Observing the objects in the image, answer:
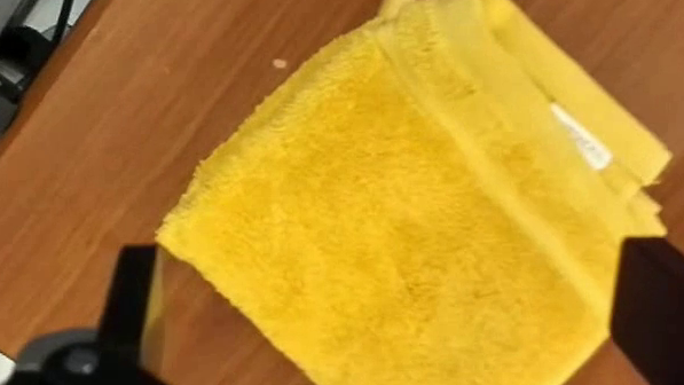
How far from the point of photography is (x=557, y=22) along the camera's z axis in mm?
352

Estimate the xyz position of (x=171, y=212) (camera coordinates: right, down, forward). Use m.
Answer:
(-0.072, 0.008, 0.347)

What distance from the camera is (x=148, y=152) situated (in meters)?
0.35

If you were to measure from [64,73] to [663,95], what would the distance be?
9.82 inches

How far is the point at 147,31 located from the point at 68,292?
4.84 inches

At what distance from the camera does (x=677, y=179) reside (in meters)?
0.38

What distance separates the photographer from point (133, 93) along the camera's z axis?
1.129 ft

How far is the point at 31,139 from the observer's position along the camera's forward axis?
1.136ft

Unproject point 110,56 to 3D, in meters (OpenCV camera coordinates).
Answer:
(-0.096, -0.056, 0.339)

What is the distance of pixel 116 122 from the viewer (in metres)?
0.35

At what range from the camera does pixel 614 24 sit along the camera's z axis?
0.35 metres

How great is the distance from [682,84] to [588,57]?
0.04 metres

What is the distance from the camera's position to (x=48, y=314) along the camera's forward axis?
0.37 meters

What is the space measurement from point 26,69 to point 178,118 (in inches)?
3.50

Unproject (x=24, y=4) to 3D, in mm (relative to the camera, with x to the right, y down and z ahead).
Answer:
(-147, -87, 375)

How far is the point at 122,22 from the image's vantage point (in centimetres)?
33.6
